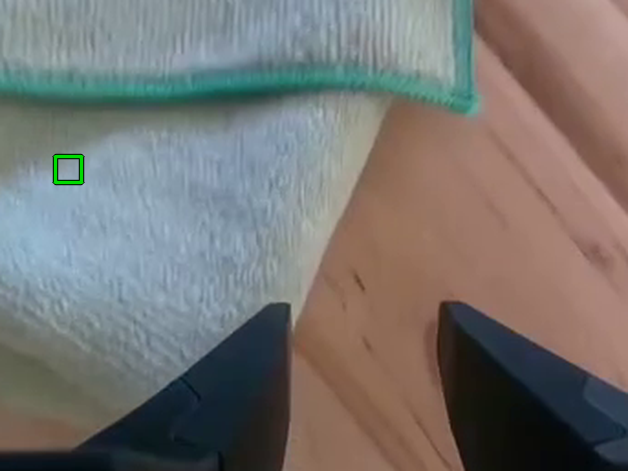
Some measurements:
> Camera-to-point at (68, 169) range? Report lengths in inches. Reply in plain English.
It's about 5.8 inches away.
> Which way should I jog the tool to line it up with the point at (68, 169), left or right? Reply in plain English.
The point at (68, 169)? left.
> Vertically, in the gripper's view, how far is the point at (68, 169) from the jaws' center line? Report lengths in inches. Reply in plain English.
0.7 inches up.
